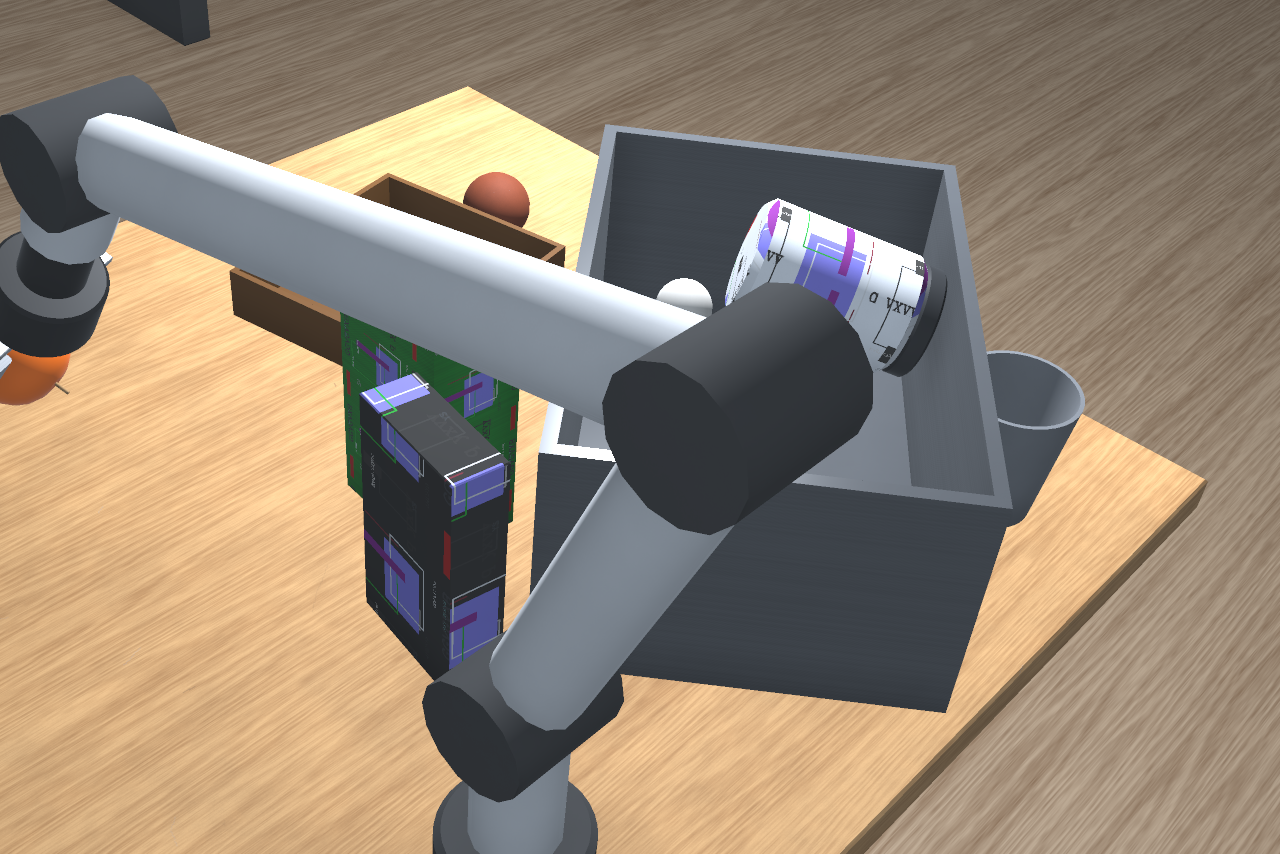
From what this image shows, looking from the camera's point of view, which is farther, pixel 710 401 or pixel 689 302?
pixel 689 302

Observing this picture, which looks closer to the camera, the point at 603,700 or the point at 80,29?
the point at 603,700

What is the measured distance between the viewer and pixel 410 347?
90.5 cm

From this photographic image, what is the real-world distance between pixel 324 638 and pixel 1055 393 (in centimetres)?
52.2

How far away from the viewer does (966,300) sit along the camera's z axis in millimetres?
985

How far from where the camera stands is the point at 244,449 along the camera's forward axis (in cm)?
106.6

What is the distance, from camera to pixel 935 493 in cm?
83.3

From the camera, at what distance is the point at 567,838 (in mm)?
799

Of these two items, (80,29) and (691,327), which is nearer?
(691,327)

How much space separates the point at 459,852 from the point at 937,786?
1059 mm

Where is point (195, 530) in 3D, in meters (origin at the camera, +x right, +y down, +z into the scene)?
(-0.292, 0.068, 1.000)

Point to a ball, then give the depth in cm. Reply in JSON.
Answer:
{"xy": [499, 197], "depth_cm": 126.4}

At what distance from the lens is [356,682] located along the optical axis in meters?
0.91

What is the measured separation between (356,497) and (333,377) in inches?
5.33

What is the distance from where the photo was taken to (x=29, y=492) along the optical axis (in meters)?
1.01

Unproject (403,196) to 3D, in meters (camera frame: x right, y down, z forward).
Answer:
(-0.200, -0.195, 1.292)

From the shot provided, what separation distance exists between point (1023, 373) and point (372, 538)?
1.538 ft

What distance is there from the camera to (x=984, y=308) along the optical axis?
8.227 feet
